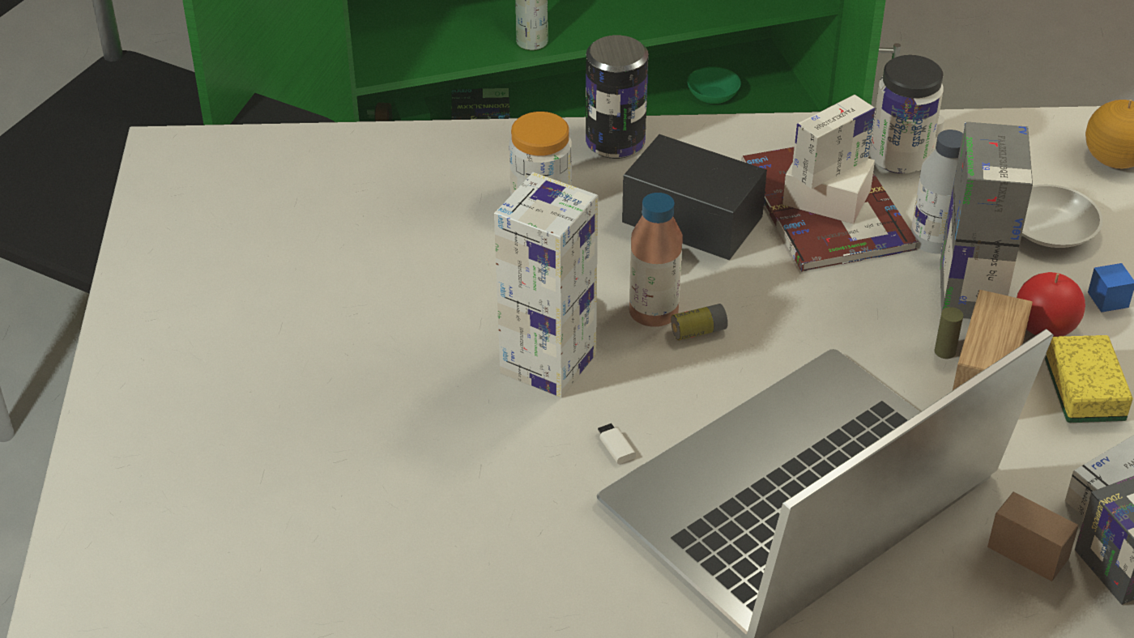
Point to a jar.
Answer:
(539, 148)

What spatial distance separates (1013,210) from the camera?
1681mm

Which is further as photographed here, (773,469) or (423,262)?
(423,262)

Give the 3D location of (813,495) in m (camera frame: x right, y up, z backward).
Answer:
(0.186, -0.133, -1.355)

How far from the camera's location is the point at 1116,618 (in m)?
1.508

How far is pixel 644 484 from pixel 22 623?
544 millimetres

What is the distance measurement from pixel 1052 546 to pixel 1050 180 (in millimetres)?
560

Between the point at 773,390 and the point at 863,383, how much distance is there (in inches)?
3.39

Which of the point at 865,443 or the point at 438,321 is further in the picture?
the point at 438,321

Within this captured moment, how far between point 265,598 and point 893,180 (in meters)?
0.832

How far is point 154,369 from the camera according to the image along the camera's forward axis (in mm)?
1729

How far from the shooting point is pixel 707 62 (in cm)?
341.4

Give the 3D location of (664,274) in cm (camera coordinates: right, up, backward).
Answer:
(9.4, 4.3, -172.6)

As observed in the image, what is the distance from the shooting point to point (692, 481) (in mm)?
1606

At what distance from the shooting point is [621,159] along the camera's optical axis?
1.970 meters

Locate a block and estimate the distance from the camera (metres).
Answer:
(1111, 287), 1.765 metres

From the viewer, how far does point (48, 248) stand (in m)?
2.335

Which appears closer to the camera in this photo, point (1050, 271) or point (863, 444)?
point (863, 444)

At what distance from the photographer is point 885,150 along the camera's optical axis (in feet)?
6.338
